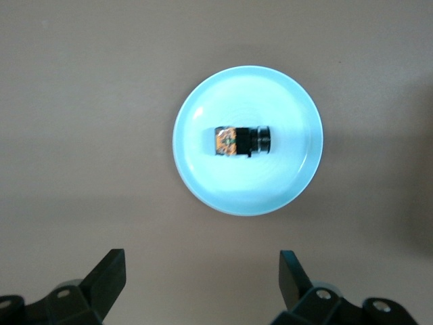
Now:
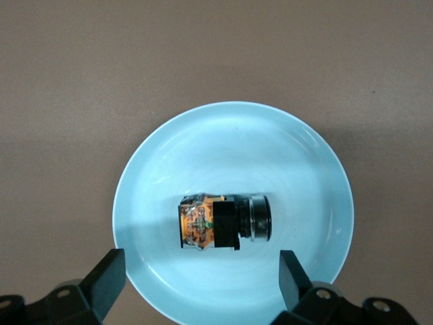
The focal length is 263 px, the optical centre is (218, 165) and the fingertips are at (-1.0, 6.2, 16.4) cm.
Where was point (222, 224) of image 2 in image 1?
[241, 140]
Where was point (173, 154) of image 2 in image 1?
[210, 99]
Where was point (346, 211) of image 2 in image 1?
[318, 138]
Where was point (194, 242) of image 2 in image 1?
[223, 152]
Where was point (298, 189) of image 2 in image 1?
[289, 124]
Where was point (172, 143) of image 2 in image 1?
[210, 93]
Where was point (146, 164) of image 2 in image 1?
[194, 105]
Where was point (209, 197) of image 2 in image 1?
[232, 127]
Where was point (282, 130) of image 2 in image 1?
[280, 85]
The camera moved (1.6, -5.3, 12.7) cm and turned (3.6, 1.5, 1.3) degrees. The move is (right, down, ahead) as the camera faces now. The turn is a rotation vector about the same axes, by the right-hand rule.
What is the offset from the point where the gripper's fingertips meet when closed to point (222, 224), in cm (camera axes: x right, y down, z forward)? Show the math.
In image 1: (241, 140)
Lens distortion: small
Corrected for the turn = (241, 140) rotated by (-3.6, -1.5, -1.3) degrees = (234, 156)
Disparity in y = 156 - 224 = -68 px
Pixels from centre = 156 - 165 = -9 px
Depth = (focal length * move down - pixels from centre * move ahead) / disparity = (263 * (-5.3) - (-9) * 12.7) / (-68) = (-1393.9 - (-114.3)) / (-68) = -1279.6 / (-68) = 18.8 cm
Right of the camera = (x - centre x) * depth / focal length = (222 - 218) * 18.8 / 263 = 0.3 cm
Down from the camera = (y - centre y) * depth / focal length = (224 - 165) * 18.8 / 263 = 4.2 cm
From the fingertips = (right, down, depth) - fingertips = (0.3, 4.2, 18.8) - (-1.0, 6.2, 16.4) = (1.3, -2.0, 2.4) cm
Would the fingertips close on that exact spot? no
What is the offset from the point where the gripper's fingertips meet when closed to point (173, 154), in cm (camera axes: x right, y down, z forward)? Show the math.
In image 1: (210, 99)
Lens distortion: small
Corrected for the turn = (210, 99) rotated by (-3.6, -1.5, -1.3) degrees = (202, 117)
Disparity in y = 117 - 154 = -37 px
Pixels from centre = 117 - 165 = -48 px
Depth = (focal length * move down - pixels from centre * move ahead) / disparity = (263 * (-5.3) - (-48) * 12.7) / (-37) = (-1393.9 - (-609.6)) / (-37) = -784.3 / (-37) = 21.2 cm
Right of the camera = (x - centre x) * depth / focal length = (173 - 218) * 21.2 / 263 = -3.6 cm
Down from the camera = (y - centre y) * depth / focal length = (154 - 165) * 21.2 / 263 = -0.9 cm
From the fingertips = (right, down, depth) - fingertips = (-3.6, -0.9, 21.2) - (-1.0, 6.2, 16.4) = (-2.6, -7.1, 4.8) cm
Would the fingertips close on that exact spot? no
